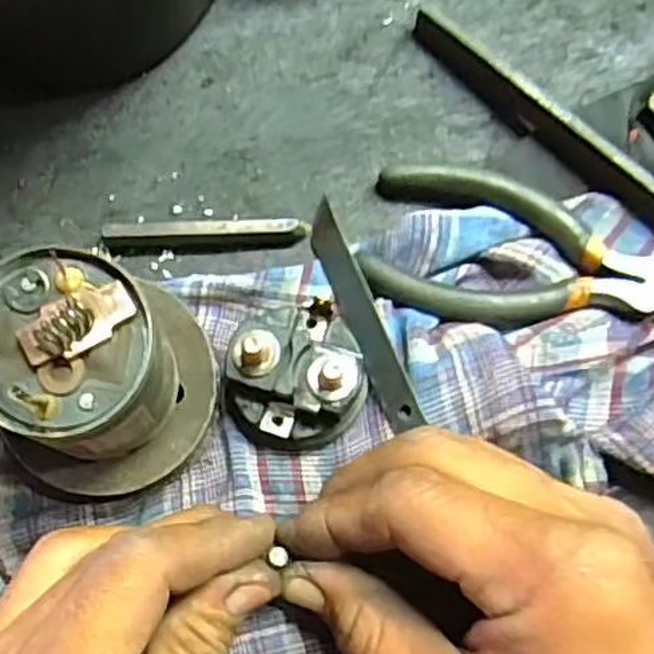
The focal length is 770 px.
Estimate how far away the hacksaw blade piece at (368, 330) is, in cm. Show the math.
Endpoints: (317, 205), (411, 430)
Physical span ≈ 8.2 cm
Span in pixels = sqrt((411 - 317)^2 + (430 - 205)^2) = 244 px
Distance from the camera = focal length * physical span / span in pixels = 770 * 8.2 / 244 = 25.9 cm
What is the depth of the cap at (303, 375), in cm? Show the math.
Endpoints: (296, 304), (296, 452)
Physical span ≈ 4.8 cm
Span in pixels = 452 - 304 = 148 px
Distance from the camera = focal length * physical span / span in pixels = 770 * 4.8 / 148 = 25.0 cm
